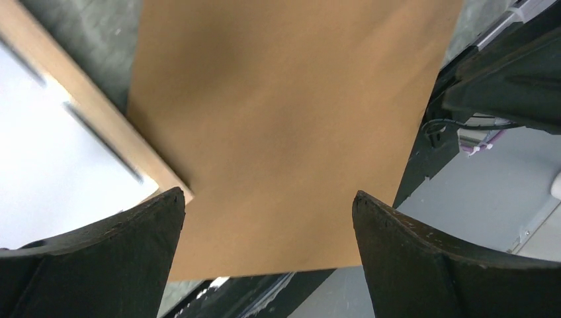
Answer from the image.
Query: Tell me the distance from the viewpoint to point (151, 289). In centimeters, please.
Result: 11.1 cm.
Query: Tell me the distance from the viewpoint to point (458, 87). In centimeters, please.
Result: 18.3 cm.
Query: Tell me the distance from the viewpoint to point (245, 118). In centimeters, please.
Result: 24.1 cm.
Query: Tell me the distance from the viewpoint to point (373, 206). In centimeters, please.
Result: 11.7 cm.
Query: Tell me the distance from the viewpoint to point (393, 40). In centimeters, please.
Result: 28.6 cm.
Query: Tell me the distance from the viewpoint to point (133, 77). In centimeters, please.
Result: 19.6 cm.
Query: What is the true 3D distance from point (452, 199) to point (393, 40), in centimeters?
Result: 29.0 cm.
